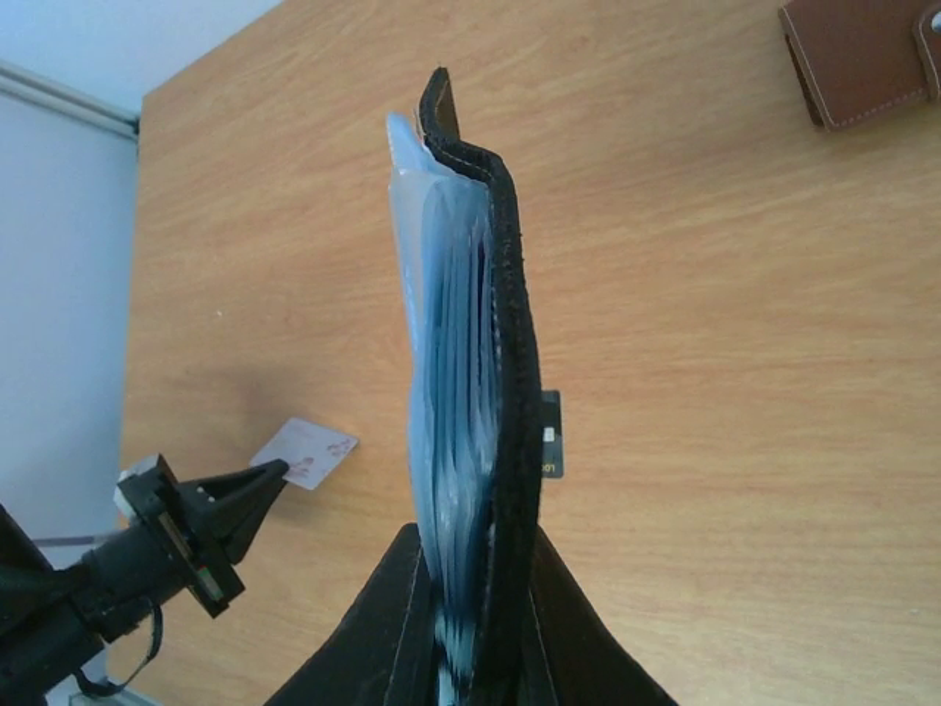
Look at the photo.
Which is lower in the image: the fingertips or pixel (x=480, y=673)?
Pixel (x=480, y=673) is lower in the image.
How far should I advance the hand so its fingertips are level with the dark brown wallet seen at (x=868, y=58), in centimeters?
About 22.7 cm, forward only.
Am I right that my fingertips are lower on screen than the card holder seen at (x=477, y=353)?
Yes.
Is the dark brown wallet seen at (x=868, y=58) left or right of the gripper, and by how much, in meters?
My estimate is 0.183 m right.
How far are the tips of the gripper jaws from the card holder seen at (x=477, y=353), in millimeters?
The gap is 37 mm.
